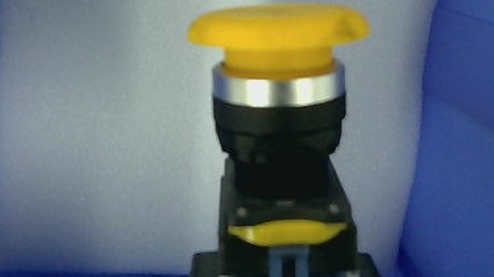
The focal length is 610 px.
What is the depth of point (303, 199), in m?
0.128
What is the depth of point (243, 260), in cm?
12.6
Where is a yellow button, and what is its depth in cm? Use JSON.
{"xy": [269, 41], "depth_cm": 12.2}
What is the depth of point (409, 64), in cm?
24.8
